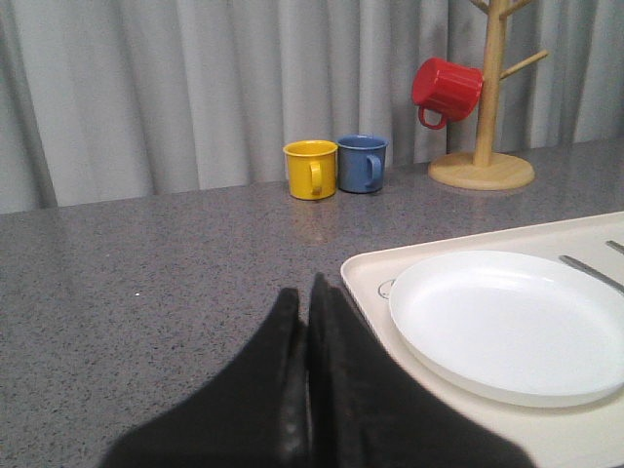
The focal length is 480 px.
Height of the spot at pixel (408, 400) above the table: 193 millimetres
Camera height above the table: 246 millimetres
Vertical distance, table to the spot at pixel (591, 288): 19 millimetres
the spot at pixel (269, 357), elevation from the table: 191 millimetres
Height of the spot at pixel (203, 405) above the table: 196 millimetres
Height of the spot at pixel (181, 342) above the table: 0 millimetres
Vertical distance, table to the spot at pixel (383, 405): 194 millimetres
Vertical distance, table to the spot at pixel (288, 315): 186 millimetres
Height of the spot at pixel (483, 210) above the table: 0 millimetres
